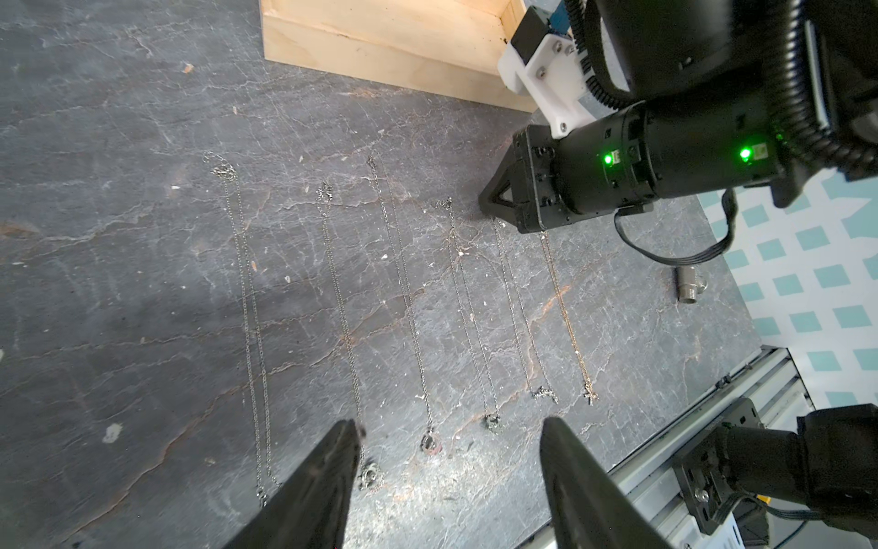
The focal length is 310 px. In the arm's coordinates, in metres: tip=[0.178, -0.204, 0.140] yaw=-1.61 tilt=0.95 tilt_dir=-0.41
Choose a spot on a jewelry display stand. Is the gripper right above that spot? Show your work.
Jewelry display stand: at (380, 47)
Where the gripper would land: (355, 419)
Gap right in the image ≈ -0.018 m, ignoring height (the point only appears right of the landing spot because of the viewpoint)
Gap up in the image ≈ 0.272 m
Image right, in the arm's axes = (cos(yaw), sin(yaw)) = (cos(-1.61), sin(-1.61)) = (-0.039, -0.999)
Image up, in the arm's axes = (-sin(yaw), cos(yaw)) = (0.999, -0.039)
Move = gap right × image right + gap up × image up = -0.018 × (-0.039, -0.999) + 0.272 × (0.999, -0.039) = (0.272, 0.007) m
New position = tip + move = (0.178, -0.204) + (0.272, 0.007) = (0.450, -0.197) m
Length of the move = √(0.272² + 0.007²) = 0.272 m
Lined up (within 0.02 m)? 0.272 ≥ 0.02, so no
